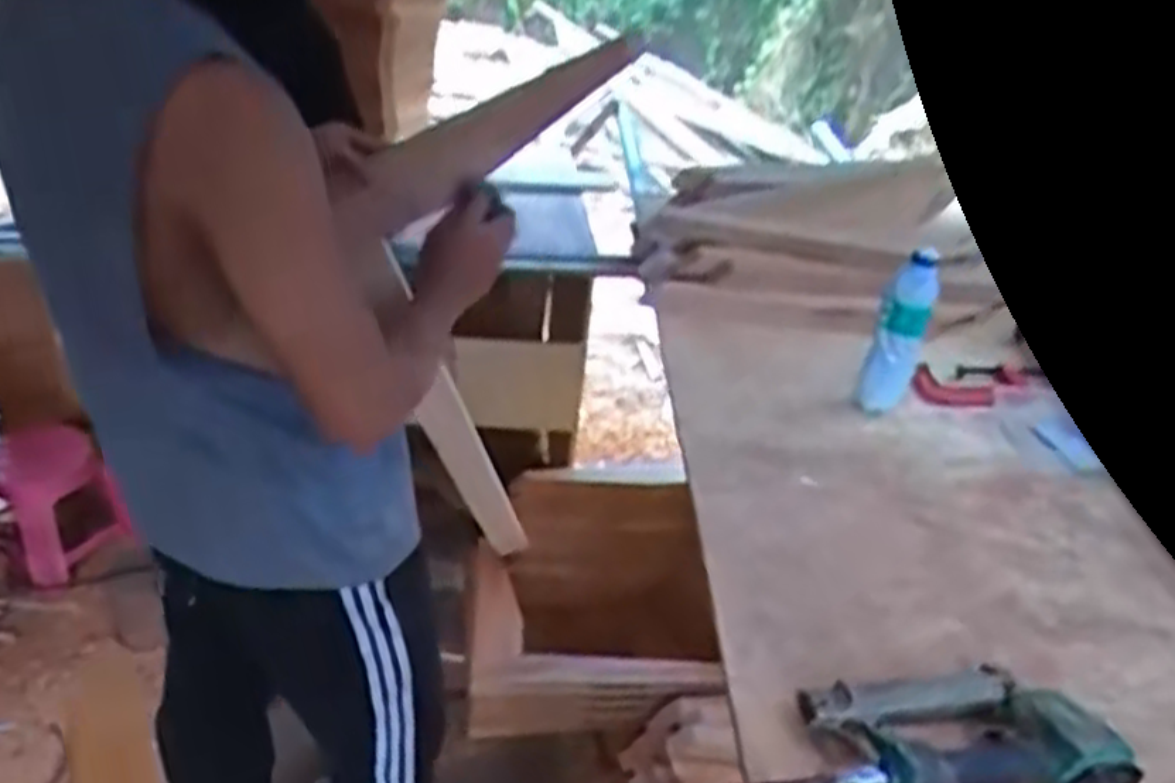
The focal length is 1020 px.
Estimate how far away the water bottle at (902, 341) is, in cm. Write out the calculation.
Endpoints: (925, 248), (873, 414)
Real size ~ 23.7 cm
Apparent size = sqrt((925 - 873)**2 + (414 - 248)**2) = 174 px
Distance from the camera = focal length * real size / apparent size = 1020 * 23.7 / 174 = 138.9 cm
